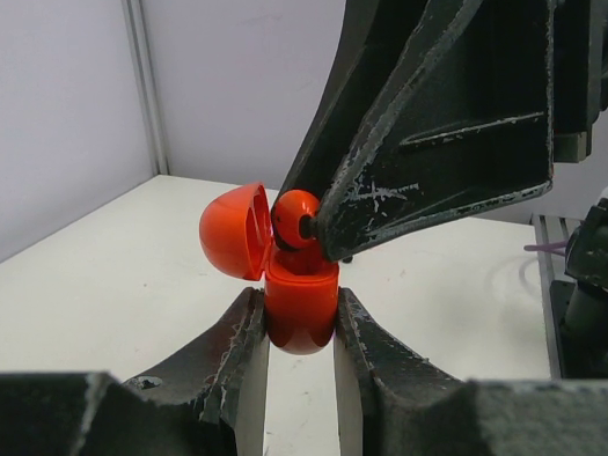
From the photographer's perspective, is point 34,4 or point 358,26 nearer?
point 358,26

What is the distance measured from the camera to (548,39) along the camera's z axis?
125 mm

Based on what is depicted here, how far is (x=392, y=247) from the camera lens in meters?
0.650

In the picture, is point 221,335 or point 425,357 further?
point 425,357

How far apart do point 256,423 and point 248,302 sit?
0.032m

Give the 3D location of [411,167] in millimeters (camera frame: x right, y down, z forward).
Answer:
(29, -16, 123)

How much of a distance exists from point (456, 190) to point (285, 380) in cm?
34.1

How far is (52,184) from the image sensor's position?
0.729 metres

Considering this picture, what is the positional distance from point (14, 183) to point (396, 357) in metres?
0.738

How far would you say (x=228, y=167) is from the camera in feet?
2.992

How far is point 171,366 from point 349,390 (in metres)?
0.035

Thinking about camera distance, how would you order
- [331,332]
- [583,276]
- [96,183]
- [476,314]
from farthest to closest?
[96,183]
[476,314]
[583,276]
[331,332]

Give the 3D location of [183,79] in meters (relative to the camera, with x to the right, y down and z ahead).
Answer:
(-0.228, -0.281, 0.865)

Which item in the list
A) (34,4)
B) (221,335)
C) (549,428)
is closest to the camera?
(549,428)

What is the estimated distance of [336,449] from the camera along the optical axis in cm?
36.2

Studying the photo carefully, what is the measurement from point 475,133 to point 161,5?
2.739 feet

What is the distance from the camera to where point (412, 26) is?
0.483ft

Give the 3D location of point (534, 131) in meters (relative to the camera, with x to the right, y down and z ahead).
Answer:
(0.068, -0.029, 0.135)

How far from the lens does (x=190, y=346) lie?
0.094 meters

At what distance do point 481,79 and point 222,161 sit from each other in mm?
813

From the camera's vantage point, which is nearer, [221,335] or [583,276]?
[221,335]

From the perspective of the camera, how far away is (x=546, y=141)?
136mm

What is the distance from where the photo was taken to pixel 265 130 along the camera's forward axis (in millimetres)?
849
